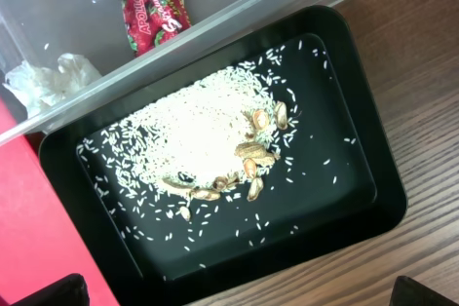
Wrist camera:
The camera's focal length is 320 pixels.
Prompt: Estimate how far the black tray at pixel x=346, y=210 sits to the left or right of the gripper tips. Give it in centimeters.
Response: Around 10.0cm to the right.

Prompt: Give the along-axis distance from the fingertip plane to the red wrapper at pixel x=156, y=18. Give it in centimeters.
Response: About 21.7cm along the axis.

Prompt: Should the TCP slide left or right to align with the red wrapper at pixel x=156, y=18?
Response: The answer is left.

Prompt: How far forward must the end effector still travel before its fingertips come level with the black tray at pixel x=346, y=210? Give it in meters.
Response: Still 0.185m.

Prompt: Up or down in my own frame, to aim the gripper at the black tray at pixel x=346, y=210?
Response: Shift down.

